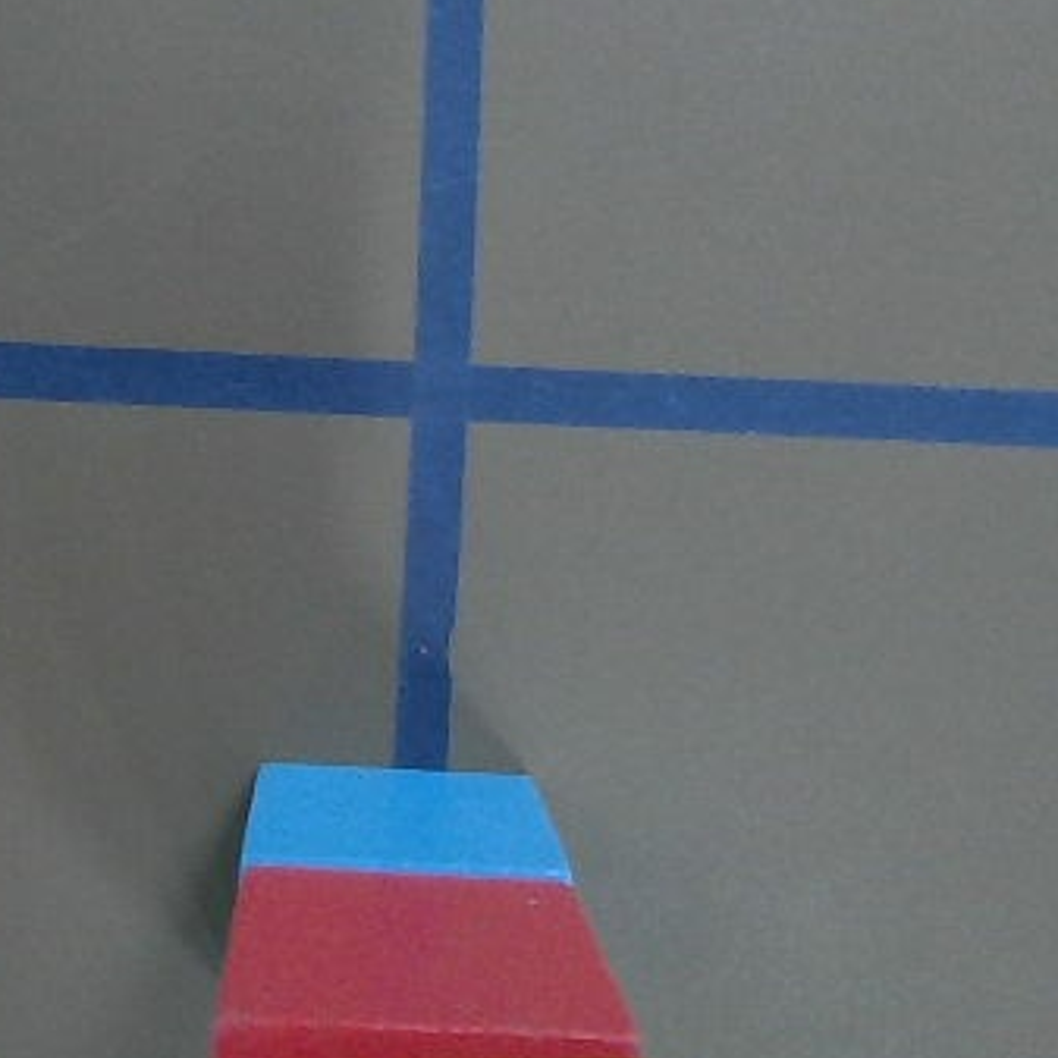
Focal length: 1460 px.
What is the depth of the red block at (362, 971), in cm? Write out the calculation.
Physical size ~ 5.1 cm
Endpoints: (221, 987), (599, 947)
Apparent size = sqrt((599 - 221)**2 + (987 - 947)**2) = 380 px
Depth = focal length * physical size / apparent size = 1460 * 5.1 / 380 = 19.6 cm
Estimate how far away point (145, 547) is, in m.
0.261
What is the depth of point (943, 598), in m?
0.263
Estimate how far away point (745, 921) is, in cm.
26.9
